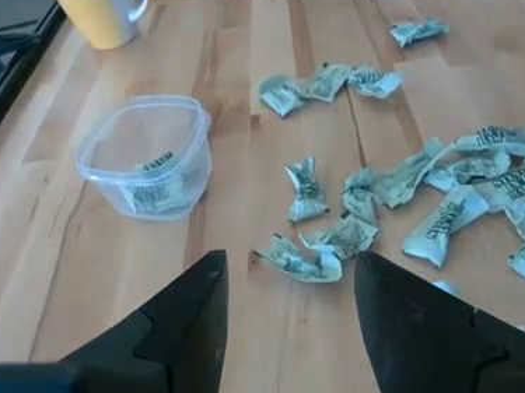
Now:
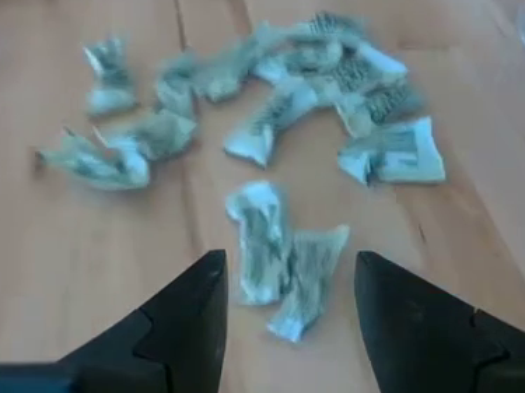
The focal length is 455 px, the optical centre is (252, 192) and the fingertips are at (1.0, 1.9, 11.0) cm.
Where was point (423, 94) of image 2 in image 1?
out of view
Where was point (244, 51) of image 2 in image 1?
[416, 163]
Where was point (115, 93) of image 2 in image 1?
[310, 202]
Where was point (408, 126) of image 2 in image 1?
out of view
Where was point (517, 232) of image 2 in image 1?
out of view
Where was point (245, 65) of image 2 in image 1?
[418, 175]
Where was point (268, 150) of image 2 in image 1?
[442, 252]
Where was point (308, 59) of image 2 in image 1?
[476, 167]
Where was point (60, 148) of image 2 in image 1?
[271, 248]
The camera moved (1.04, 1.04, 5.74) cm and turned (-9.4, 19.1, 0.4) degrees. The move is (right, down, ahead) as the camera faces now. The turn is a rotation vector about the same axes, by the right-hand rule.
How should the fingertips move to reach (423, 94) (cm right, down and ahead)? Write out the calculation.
Same point in image 1: out of view, so can't triangulate
Estimated depth ≈ 26.5 cm
Right of the camera = (x - centre x) × depth / focal length = (423 - 252) × 26.5 / 455 = 10.0 cm
Down from the camera = (y - centre y) × depth / focal length = (94 - 192) × 26.5 / 455 = -5.7 cm
Offset = (right, down, depth) - fingertips = (10.0, -5.7, 26.5) - (1.0, 1.9, 11.0) = (9.0, -7.6, 15.5) cm
Between the fingers? no
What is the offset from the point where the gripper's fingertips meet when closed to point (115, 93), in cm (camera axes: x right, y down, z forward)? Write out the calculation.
Same point in image 1: (310, 202)
Lens distortion: small
Corrected for the turn = (310, 202) rotated by (9.4, -19.1, -0.4) degrees = (156, 126)
Shift in x = 156 - 115 = 41 px
Pixels from centre = 156 - 252 = -96 px
Depth = (focal length × move right - pixels from centre × move ahead) / shift = (455 × 1.04 - (-96) × 5.74) / 41 = (473.2 - (-551.04)) / 41 = 1024.24 / 41 = 25.0 cm
Right of the camera = (x - centre x) × depth / focal length = (115 - 252) × 25.0 / 455 = -7.5 cm
Down from the camera = (y - centre y) × depth / focal length = (93 - 192) × 25.0 / 455 = -5.4 cm
Offset = (right, down, depth) - fingertips = (-7.5, -5.4, 25.0) - (1.0, 1.9, 11.0) = (-8.5, -7.3, 14.0) cm
Between the fingers? no
